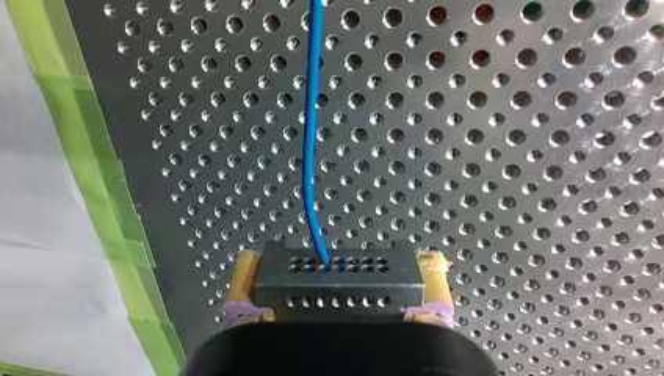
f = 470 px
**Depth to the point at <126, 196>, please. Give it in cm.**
about 33 cm

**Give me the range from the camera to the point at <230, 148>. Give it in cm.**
about 29 cm

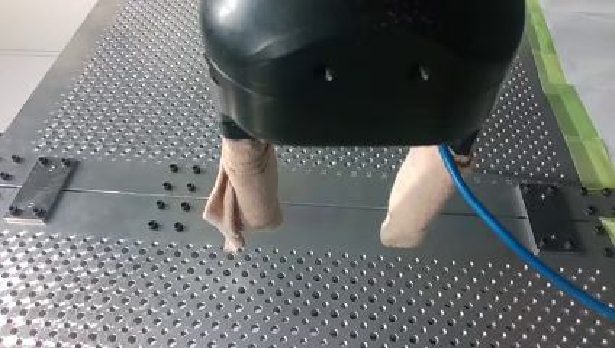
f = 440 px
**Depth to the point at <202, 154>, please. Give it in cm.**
about 60 cm

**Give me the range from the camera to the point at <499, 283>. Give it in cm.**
about 48 cm

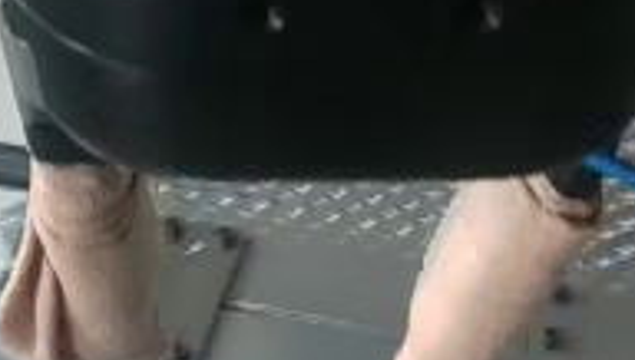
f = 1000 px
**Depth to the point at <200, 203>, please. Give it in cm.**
about 56 cm

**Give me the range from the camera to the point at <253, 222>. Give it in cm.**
about 55 cm

